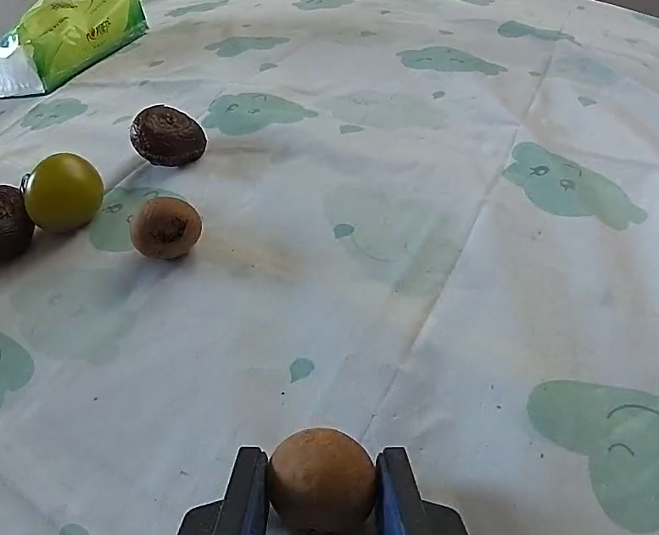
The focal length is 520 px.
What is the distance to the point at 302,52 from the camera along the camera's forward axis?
34.2 centimetres

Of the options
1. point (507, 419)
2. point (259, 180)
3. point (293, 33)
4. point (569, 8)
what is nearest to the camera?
point (507, 419)

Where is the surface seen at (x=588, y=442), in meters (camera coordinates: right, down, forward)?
(0.070, 0.045, 0.122)

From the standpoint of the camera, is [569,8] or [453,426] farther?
[569,8]

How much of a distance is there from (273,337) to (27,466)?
0.291 feet

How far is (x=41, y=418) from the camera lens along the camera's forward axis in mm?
145

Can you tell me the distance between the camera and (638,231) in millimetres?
180

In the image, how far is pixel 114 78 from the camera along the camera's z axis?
1.206 feet

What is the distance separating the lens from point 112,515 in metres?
0.120

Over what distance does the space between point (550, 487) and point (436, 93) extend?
0.726 feet

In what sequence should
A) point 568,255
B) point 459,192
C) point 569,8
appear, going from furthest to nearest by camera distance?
point 569,8 → point 459,192 → point 568,255

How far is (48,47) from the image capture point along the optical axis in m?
0.360

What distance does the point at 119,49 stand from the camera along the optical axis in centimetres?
43.0

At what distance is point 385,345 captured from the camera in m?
0.153

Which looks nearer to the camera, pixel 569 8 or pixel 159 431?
pixel 159 431

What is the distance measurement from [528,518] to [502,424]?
27 mm

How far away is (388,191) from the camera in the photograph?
21.0 cm

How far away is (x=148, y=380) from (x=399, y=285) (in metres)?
0.086

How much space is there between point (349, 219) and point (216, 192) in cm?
6.3

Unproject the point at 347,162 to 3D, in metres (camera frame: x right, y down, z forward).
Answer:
(0.008, -0.047, 0.229)

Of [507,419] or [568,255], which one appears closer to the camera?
[507,419]

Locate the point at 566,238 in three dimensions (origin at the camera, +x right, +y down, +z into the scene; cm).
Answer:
(8.8, -1.3, 18.0)

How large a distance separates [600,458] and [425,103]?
20.4cm
